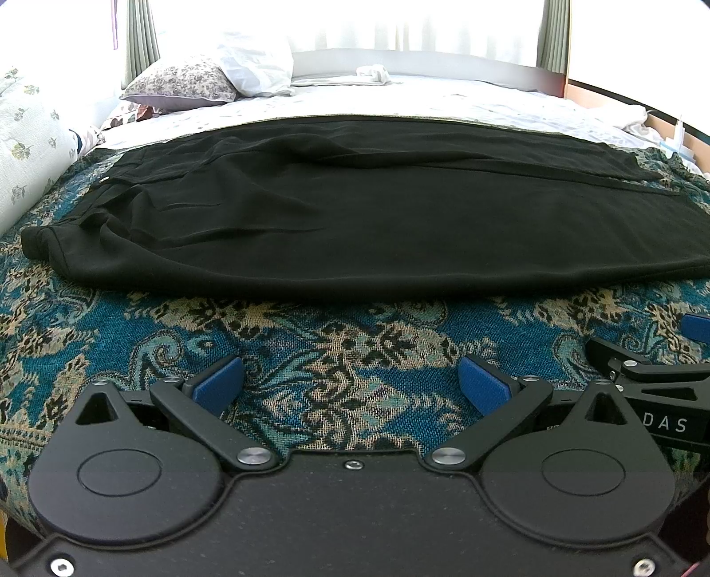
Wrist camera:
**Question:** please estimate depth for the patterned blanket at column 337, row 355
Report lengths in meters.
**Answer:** 0.152 m.

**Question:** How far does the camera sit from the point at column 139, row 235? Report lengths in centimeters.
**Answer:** 22.1 cm.

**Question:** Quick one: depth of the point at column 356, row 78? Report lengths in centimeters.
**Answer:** 110.9 cm.

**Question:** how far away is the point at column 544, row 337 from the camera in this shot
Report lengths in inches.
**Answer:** 6.2 in.

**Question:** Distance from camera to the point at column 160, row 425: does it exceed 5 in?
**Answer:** Nope.

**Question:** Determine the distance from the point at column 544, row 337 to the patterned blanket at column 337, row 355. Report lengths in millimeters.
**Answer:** 113 mm.

